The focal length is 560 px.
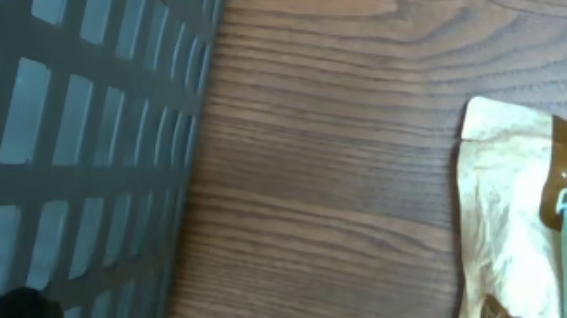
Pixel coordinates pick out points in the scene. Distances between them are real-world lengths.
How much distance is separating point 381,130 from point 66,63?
0.629 feet

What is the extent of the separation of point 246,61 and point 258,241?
0.338 ft

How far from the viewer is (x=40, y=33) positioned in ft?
0.455

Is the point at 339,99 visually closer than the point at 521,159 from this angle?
No

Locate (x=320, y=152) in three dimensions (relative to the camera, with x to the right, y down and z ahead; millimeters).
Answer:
(21, -4, 315)

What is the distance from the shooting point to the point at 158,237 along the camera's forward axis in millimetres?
268

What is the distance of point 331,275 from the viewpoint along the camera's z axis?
12.29 inches

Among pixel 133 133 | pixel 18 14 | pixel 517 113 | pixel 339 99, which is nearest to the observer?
pixel 18 14

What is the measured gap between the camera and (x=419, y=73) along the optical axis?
0.305 m

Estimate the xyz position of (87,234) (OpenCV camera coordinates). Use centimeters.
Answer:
(-6.3, 2.4, 18.6)

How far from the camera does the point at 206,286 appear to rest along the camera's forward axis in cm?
32.7

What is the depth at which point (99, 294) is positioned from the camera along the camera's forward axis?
0.206 meters

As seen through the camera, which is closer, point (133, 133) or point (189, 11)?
point (133, 133)

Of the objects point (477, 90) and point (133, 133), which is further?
point (477, 90)

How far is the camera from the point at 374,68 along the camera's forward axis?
31.0 centimetres

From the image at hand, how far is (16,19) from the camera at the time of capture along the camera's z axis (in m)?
0.128

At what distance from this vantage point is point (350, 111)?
31.2cm

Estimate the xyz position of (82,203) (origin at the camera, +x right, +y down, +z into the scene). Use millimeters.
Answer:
(-62, 13, 179)

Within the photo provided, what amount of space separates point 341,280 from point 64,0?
21.6 centimetres

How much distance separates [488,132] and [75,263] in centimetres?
20.5

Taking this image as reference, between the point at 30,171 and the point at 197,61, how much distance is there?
0.143m

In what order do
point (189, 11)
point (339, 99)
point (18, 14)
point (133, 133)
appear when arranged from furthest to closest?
point (339, 99)
point (189, 11)
point (133, 133)
point (18, 14)

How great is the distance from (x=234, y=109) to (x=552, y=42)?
0.180 meters
